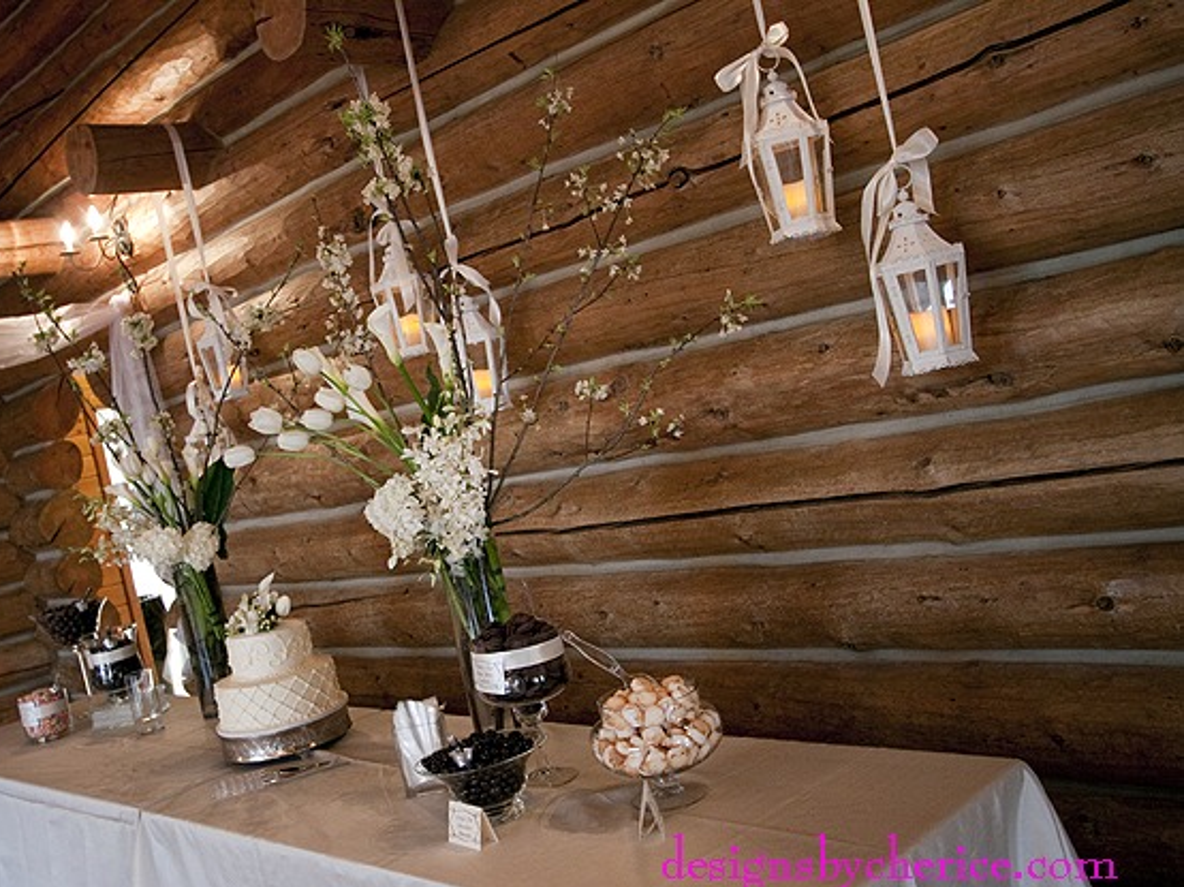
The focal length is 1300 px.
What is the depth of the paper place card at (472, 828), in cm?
232.8
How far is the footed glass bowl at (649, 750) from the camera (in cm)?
224.4
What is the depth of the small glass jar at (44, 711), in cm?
414.1
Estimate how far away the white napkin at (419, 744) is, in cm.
275.8
